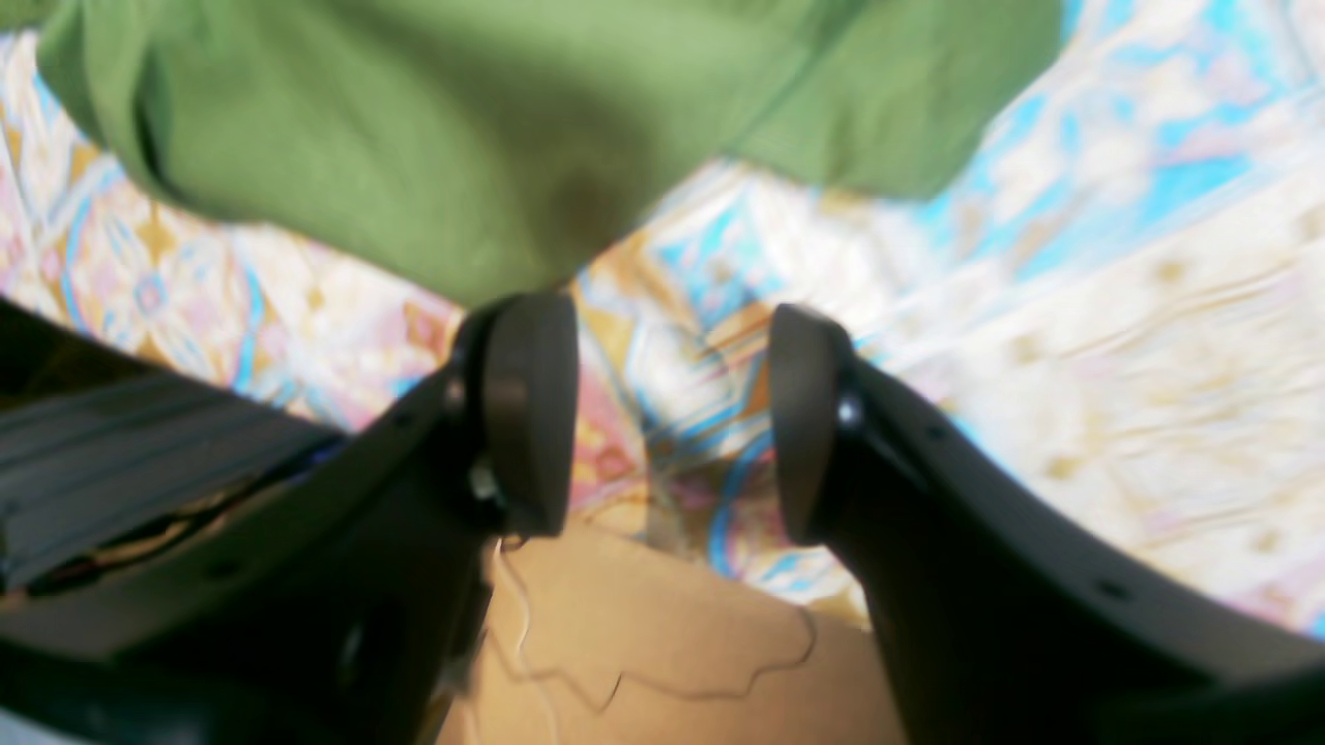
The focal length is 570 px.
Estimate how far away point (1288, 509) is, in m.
0.14
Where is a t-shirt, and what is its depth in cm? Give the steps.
Position in the image: (414, 124)
Opposite edges: (114, 153), (972, 153)
Span in the image = 972 - 114 = 858 px
True span ≈ 22.9 cm
Distance = focal length · true span / span in the image = 570 · 22.9 / 858 = 15.2 cm
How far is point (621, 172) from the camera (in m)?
0.15
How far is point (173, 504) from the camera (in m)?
0.32
